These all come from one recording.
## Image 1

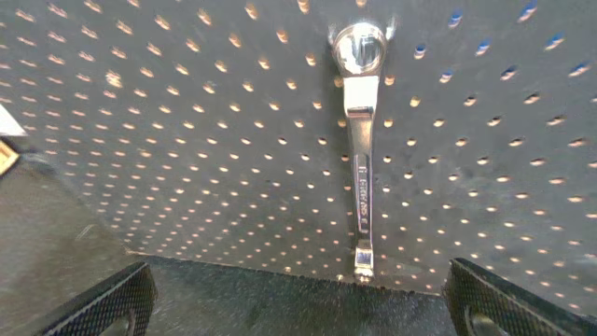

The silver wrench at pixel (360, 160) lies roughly 9.4 cm from the fingertips.
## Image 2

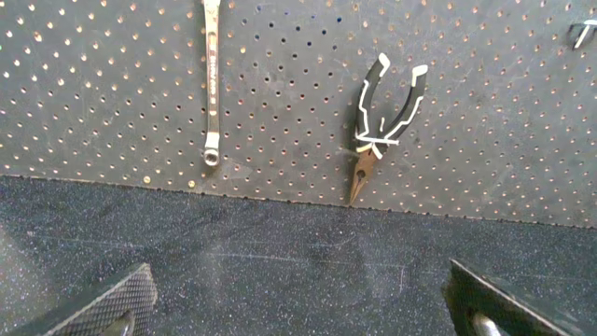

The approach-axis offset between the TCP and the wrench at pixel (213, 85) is 23.8 cm.
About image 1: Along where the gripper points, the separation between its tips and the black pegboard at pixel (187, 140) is 12.9 cm.
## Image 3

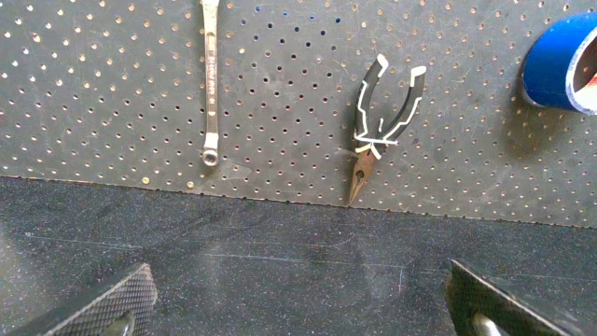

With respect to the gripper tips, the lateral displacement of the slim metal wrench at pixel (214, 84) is 9.6 cm to the left.
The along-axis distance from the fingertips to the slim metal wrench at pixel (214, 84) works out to 23.9 cm.
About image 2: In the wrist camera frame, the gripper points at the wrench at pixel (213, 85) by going up.
